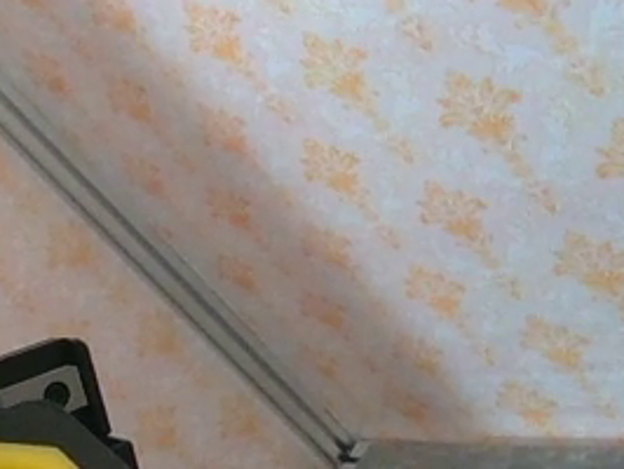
farther one between the surface at (x=442, y=343) and the aluminium corner post at (x=148, y=263):
the aluminium corner post at (x=148, y=263)
farther one between the surface at (x=315, y=385) and the surface at (x=411, y=19):
the surface at (x=315, y=385)
farther one between the surface at (x=301, y=388) and the surface at (x=163, y=118):
the surface at (x=301, y=388)
camera range to the surface at (x=200, y=399):
0.902 metres
the surface at (x=1, y=137) depth:
0.830 metres
range the surface at (x=442, y=343) to the aluminium corner post at (x=148, y=263):
0.296 metres
distance between the surface at (x=1, y=137) and the surface at (x=163, y=118):
0.194 metres
